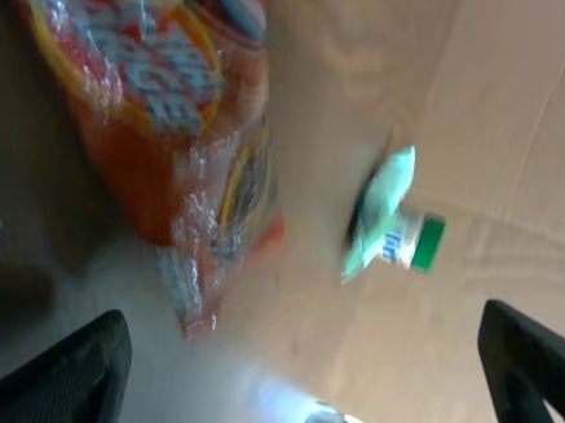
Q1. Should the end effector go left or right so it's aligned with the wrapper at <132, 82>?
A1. left

